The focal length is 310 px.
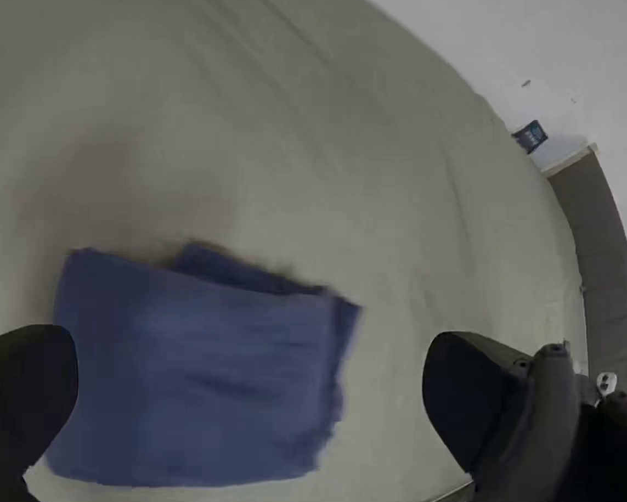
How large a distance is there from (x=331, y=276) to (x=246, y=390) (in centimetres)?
14.3

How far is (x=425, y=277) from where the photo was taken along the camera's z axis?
1.372 feet

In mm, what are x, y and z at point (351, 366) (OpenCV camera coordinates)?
(42, 120, 314)

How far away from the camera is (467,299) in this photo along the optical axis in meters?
0.474

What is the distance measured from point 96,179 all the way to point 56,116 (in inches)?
3.00

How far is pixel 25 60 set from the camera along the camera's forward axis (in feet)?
0.549

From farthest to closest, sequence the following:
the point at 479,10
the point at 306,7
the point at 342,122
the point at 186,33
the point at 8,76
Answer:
the point at 479,10
the point at 306,7
the point at 342,122
the point at 186,33
the point at 8,76

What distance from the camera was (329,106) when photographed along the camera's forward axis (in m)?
0.394

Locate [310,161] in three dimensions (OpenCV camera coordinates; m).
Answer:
(-0.002, -0.102, 0.346)

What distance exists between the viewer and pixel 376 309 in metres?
0.351

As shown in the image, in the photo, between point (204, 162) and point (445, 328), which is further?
point (445, 328)

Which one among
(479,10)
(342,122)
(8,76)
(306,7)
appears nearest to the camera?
(8,76)

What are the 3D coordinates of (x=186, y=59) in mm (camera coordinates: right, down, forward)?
(-138, -211, 279)

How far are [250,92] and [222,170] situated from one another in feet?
0.382

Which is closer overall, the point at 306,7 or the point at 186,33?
the point at 186,33

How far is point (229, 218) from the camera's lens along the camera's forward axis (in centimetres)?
27.2

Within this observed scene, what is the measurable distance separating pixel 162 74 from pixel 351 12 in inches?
21.86

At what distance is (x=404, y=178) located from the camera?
17.71 inches

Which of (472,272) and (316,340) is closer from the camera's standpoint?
(316,340)

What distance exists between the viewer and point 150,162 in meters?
0.237

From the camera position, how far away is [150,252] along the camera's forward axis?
22.5cm

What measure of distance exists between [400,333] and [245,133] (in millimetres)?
290

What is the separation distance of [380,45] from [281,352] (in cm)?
66.2
